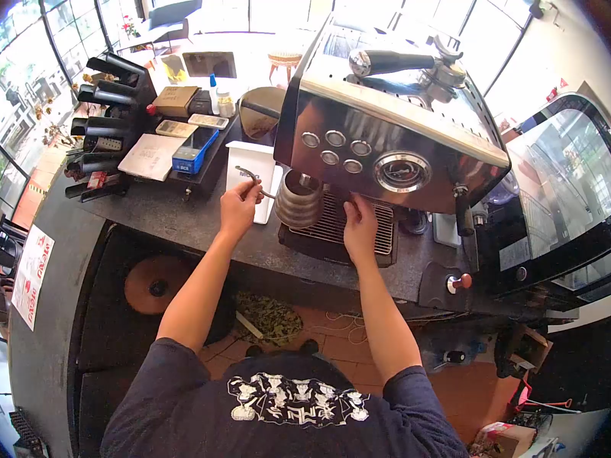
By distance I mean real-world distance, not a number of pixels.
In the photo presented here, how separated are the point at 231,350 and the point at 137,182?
1.083m

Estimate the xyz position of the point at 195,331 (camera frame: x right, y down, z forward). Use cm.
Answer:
(-18.4, 17.4, 33.8)

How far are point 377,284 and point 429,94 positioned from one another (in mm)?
345

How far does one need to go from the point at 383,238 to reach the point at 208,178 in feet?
1.723

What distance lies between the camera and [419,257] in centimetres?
68.7

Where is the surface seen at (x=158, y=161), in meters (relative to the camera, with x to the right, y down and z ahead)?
(-0.436, -0.204, 0.580)

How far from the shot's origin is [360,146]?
0.234 metres

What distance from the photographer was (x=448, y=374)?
1067 millimetres

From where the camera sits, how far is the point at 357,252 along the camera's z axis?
43.7 centimetres

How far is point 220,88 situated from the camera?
23.58 inches

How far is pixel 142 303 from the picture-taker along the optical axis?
2.345ft

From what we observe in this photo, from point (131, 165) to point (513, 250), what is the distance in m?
1.203

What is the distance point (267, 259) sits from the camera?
2.069ft

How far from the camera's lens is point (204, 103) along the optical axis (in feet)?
2.154

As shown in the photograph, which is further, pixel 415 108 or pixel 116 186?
pixel 116 186

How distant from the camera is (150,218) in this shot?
0.619 meters

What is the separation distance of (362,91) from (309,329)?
4.664ft

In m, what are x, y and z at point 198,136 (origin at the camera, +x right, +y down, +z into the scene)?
(-0.447, -0.393, 0.866)

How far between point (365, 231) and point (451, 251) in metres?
0.496
